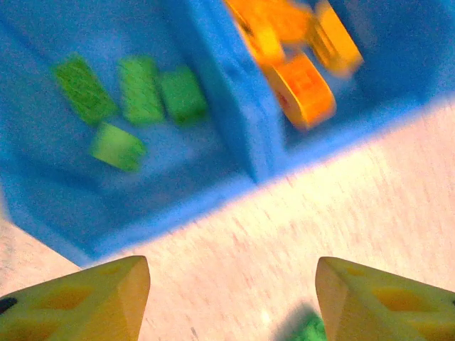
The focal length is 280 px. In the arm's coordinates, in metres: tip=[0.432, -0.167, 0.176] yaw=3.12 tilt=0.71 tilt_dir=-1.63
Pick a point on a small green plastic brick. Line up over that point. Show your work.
Small green plastic brick: at (92, 103)
Going straight down, the gripper lands at: (225, 250)
Error right in the image ≈ -0.125 m
Error up in the image ≈ 0.131 m
Image right, in the arm's axes = (cos(yaw), sin(yaw)) = (cos(3.12), sin(3.12)) = (-1.000, 0.022)
Image up, in the arm's axes = (-sin(yaw), cos(yaw)) = (-0.022, -1.000)
Move = error right × image right + error up × image up = -0.125 × (-1.000, 0.022) + 0.131 × (-0.022, -1.000) = (0.122, -0.134) m
Goal = tip + move = (0.432, -0.167) + (0.122, -0.134) = (0.554, -0.301) m
Length of the move = √(0.122² + (-0.134)²) = 0.181 m
Lined up before the move (within 0.02 m)? 0.181 ≥ 0.02, so no
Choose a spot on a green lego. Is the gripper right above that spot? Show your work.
Green lego: at (185, 103)
Going straight down, the gripper lands at: (225, 250)
Error right in the image ≈ -0.037 m
Error up in the image ≈ 0.126 m
Image right, in the arm's axes = (cos(yaw), sin(yaw)) = (cos(3.12), sin(3.12)) = (-1.000, 0.022)
Image up, in the arm's axes = (-sin(yaw), cos(yaw)) = (-0.022, -1.000)
Move = error right × image right + error up × image up = -0.037 × (-1.000, 0.022) + 0.126 × (-0.022, -1.000) = (0.034, -0.127) m
Goal = tip + move = (0.432, -0.167) + (0.034, -0.127) = (0.466, -0.294) m
Length of the move = √(0.034² + (-0.127)²) = 0.131 m
Lined up (within 0.02 m)? 0.131 ≥ 0.02, so no
